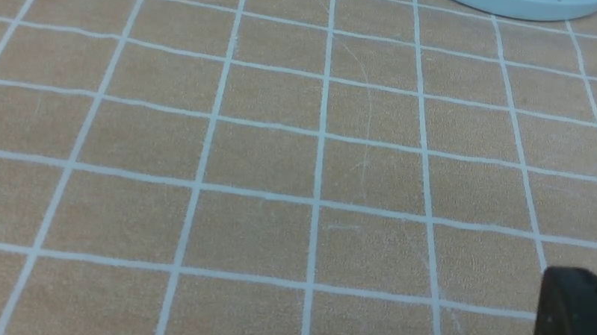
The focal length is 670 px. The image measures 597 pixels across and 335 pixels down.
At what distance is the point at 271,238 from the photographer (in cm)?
25.7

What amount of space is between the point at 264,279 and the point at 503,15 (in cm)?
23.4

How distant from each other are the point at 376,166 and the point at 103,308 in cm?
12.5

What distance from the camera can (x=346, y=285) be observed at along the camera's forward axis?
249 mm

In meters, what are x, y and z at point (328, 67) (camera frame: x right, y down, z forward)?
(0.015, -0.050, 0.332)

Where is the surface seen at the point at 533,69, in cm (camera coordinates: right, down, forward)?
(12.8, -5.4, 35.9)

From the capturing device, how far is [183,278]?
0.788 ft

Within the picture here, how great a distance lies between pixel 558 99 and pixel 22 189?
25.7 cm

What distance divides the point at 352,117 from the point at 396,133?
0.071 feet

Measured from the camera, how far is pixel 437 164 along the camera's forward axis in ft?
0.981

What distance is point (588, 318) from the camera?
9.1cm

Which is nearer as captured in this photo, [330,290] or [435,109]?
[330,290]

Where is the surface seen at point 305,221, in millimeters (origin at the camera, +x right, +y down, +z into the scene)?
(3, 21, 265)

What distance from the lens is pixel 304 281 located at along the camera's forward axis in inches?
9.73

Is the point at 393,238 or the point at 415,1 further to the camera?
the point at 415,1

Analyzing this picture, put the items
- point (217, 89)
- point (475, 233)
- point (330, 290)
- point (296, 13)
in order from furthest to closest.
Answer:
point (296, 13)
point (217, 89)
point (475, 233)
point (330, 290)

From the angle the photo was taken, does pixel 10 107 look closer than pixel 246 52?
Yes

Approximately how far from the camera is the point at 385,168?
292 millimetres

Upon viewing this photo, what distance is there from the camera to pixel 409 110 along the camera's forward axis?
32.0 centimetres

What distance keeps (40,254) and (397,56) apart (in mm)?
196

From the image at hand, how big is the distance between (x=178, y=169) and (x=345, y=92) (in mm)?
93

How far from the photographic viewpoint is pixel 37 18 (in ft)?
1.044

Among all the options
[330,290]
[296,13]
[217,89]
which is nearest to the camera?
[330,290]
